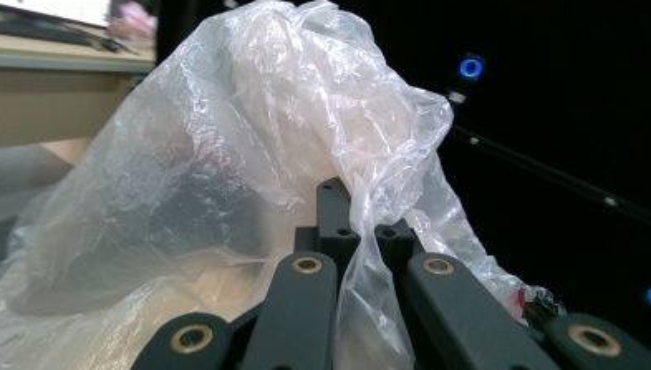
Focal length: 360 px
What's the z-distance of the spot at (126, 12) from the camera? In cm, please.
197.4 centimeters or so.
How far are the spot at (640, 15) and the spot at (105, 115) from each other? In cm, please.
I get 203.7 centimeters.
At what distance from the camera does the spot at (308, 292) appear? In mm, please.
Depth: 66 millimeters.
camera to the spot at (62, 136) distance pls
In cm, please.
It's about 164.0 centimeters away.
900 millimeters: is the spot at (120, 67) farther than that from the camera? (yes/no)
yes
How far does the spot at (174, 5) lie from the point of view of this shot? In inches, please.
It's roughly 50.9 inches from the lens.
